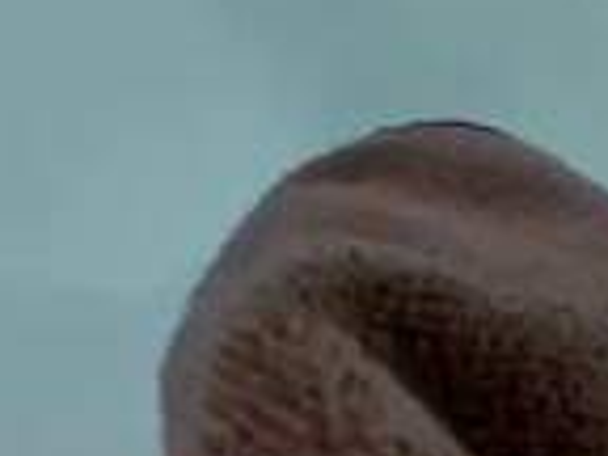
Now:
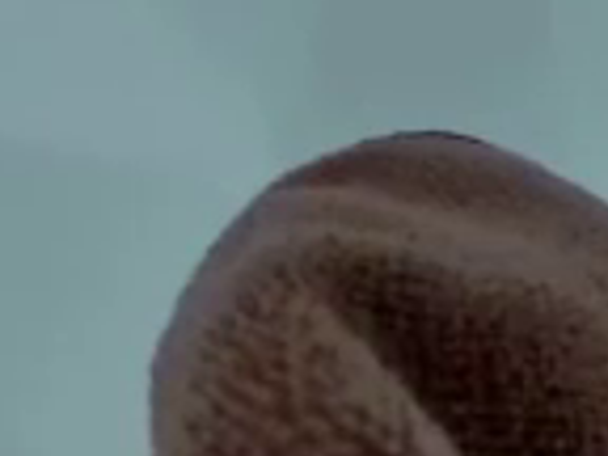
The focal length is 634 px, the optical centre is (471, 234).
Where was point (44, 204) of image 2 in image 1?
[230, 142]
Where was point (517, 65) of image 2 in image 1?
[532, 80]
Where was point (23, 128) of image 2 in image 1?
[211, 95]
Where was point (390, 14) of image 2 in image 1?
[444, 42]
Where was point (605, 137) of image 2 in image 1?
[597, 130]
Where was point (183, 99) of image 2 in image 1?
[315, 86]
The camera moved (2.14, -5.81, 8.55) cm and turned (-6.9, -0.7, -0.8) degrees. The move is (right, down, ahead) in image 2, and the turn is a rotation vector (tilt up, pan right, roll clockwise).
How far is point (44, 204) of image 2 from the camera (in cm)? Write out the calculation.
Same point in image 1: (230, 142)
Lens distortion: too large to triangulate
Depth by eye ≈ 14.9 cm
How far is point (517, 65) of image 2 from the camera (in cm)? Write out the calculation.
Same point in image 1: (532, 80)
Lens distortion: small
Without the rotation = (532, 80) rotated by (6.9, 0.7, 0.8) degrees = (545, -3)
Parallax in y = -3 - 65 = -68 px
Pixels from centre = -3 - 234 = -237 px
Depth = (focal length * move down - pixels from centre * move ahead) / parallax = (634 * (-5.81) - (-237) * 8.55) / (-68) = (-3683.54 - (-2026.35)) / (-68) = -1657.19 / (-68) = 24.4 cm
